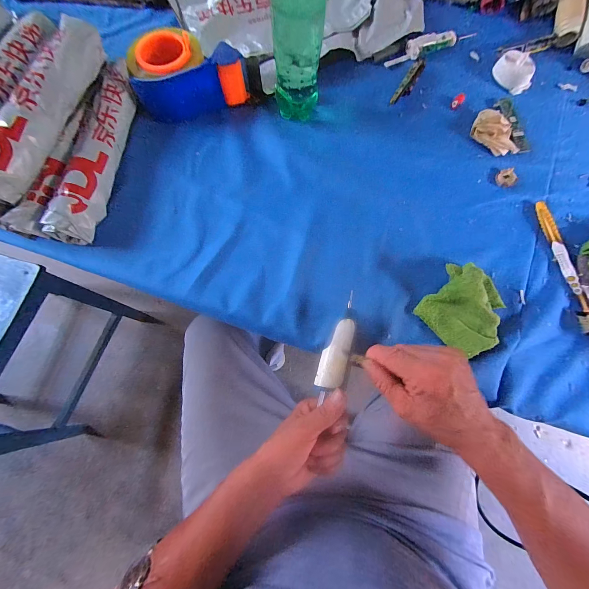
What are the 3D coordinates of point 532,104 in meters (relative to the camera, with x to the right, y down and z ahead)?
(0.364, -0.290, 0.412)

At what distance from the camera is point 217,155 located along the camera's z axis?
39.9 cm

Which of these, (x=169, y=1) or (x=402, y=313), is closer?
(x=402, y=313)

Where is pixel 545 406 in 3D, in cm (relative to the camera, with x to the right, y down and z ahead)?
(29.4, 13.1, 31.6)

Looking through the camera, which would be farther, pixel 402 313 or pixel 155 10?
pixel 155 10

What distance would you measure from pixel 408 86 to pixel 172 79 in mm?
350

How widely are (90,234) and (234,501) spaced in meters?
0.359

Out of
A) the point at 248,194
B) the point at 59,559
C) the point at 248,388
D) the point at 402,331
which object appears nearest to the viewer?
the point at 402,331

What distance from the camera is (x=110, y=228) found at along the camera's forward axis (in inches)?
14.24

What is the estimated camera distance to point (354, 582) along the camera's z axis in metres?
0.257

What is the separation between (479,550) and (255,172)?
1.981ft

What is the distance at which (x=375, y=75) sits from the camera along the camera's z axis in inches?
16.70

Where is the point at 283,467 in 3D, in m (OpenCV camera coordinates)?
(-0.011, 0.180, 0.281)

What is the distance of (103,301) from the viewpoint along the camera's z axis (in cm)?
79.1

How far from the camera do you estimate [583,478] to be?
2.791 ft

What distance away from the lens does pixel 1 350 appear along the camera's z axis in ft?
1.812

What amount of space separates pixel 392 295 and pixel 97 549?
1132 millimetres

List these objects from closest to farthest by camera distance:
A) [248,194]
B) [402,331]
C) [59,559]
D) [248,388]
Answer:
[402,331]
[248,194]
[248,388]
[59,559]

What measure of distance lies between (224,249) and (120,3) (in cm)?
49.1

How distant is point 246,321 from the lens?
0.339 meters

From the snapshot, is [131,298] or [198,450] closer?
[198,450]

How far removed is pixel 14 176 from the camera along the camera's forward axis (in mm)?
316

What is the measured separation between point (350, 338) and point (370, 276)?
0.090m
